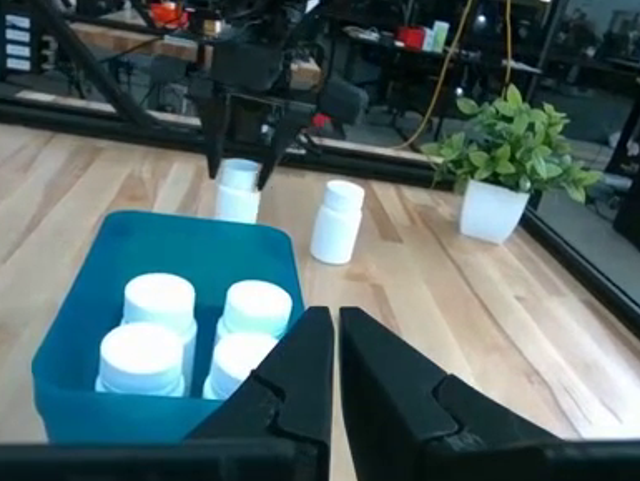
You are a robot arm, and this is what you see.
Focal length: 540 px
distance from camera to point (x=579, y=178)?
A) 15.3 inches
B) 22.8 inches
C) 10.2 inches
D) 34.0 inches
B) 22.8 inches
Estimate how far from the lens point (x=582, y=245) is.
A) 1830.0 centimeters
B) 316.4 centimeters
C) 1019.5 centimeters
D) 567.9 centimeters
B) 316.4 centimeters
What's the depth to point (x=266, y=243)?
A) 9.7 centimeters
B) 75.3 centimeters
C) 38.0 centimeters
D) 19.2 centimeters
C) 38.0 centimeters
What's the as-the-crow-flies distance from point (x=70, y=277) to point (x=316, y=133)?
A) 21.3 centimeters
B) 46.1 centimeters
B) 46.1 centimeters
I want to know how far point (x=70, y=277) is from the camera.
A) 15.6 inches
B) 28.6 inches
A) 15.6 inches
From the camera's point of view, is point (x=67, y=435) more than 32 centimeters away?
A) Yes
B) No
B) No
